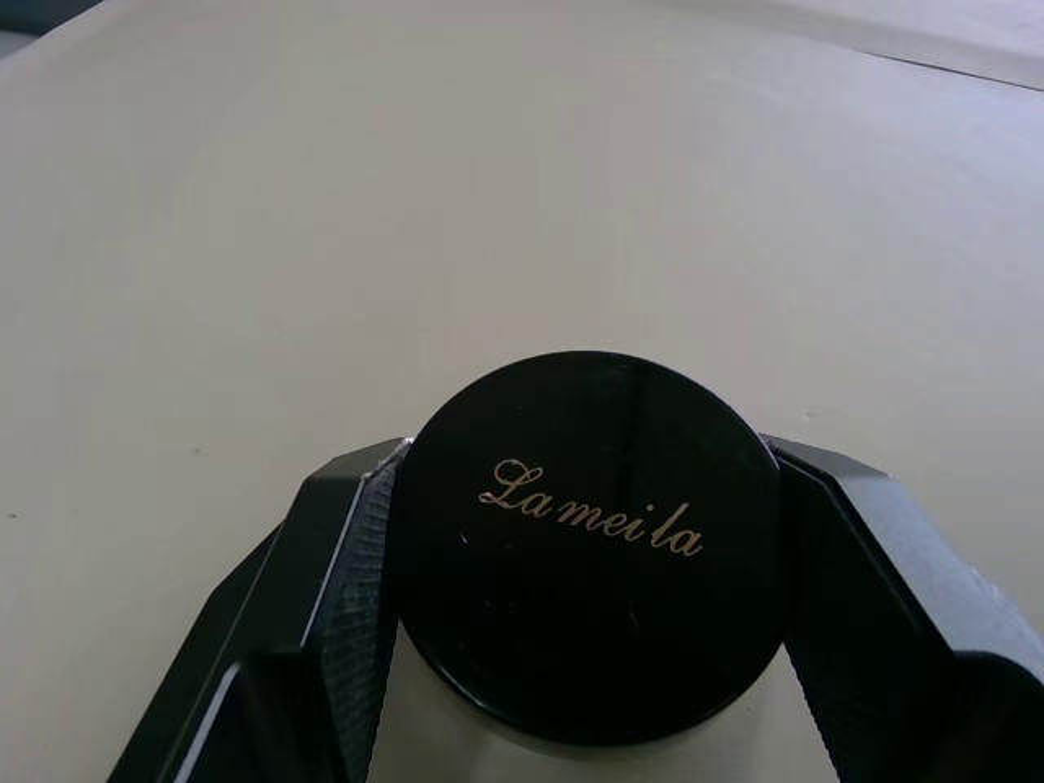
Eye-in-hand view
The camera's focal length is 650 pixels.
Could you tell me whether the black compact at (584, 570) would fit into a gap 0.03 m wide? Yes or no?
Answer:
no
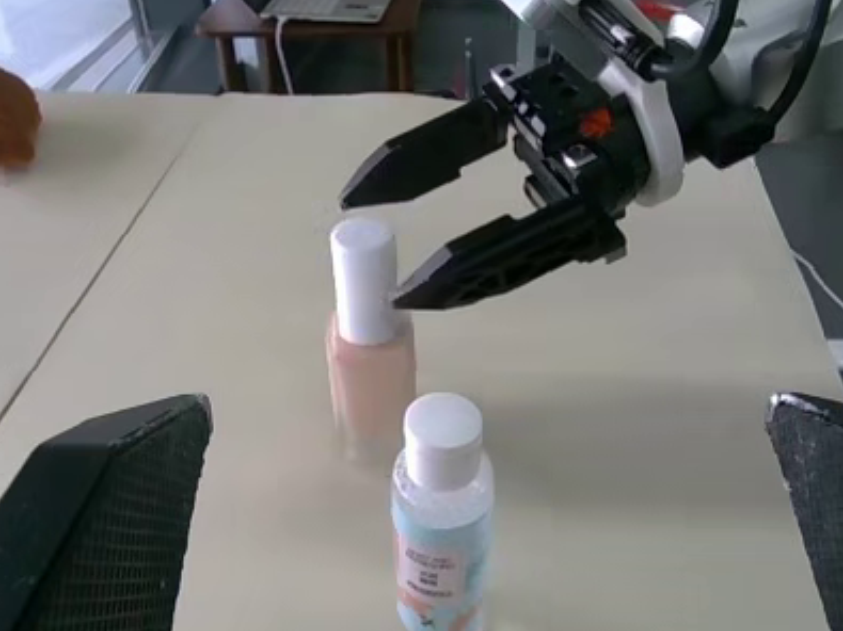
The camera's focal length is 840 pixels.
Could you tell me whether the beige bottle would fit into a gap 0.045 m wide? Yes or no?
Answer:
yes
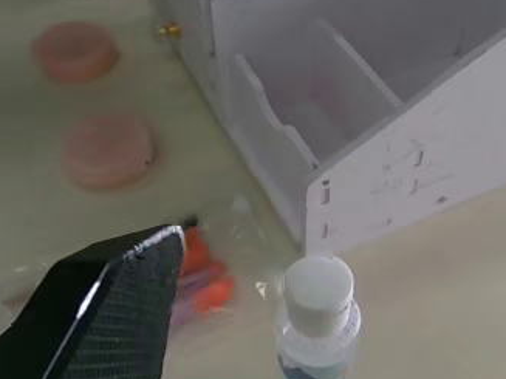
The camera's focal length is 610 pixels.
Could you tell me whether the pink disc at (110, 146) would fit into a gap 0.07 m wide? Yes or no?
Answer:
yes
